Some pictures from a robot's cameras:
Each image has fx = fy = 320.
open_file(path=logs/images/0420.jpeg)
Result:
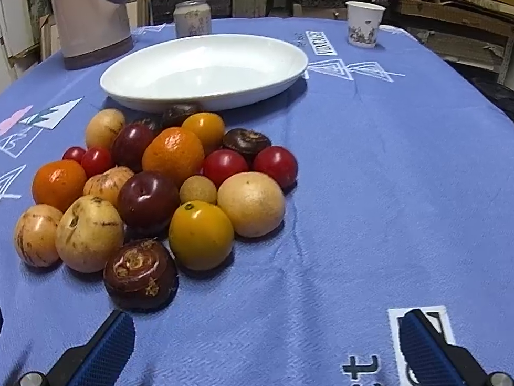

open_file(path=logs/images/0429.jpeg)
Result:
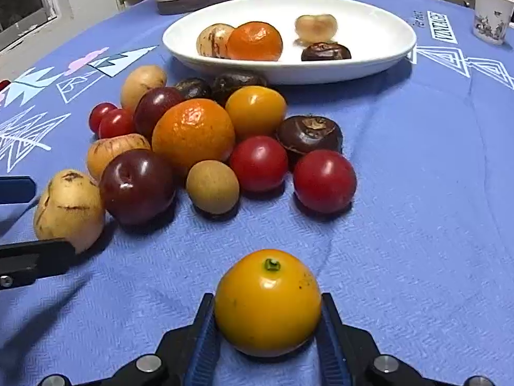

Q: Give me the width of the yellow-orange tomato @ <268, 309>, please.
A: 3.6 centimeters
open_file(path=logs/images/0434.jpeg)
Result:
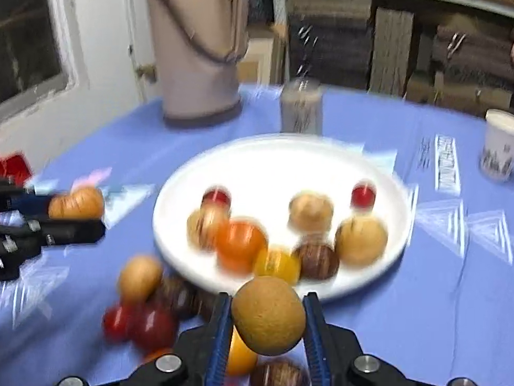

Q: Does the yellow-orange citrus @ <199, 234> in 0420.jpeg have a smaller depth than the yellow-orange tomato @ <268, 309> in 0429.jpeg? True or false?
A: false
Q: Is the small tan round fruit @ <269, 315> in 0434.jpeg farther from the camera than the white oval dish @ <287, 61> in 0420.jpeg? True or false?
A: false
